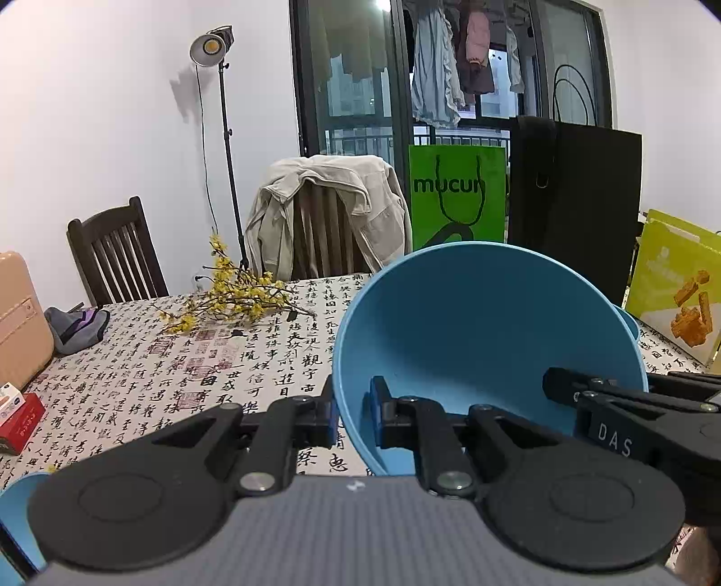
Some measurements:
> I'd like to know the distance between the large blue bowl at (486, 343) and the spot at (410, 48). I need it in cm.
about 298.2 cm
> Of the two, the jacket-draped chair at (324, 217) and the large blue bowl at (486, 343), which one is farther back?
the jacket-draped chair
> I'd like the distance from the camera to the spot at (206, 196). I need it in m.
about 1.814 m
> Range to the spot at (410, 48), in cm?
about 223.4 cm
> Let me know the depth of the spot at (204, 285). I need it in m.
about 1.735 m
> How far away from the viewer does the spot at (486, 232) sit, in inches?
about 22.9 in
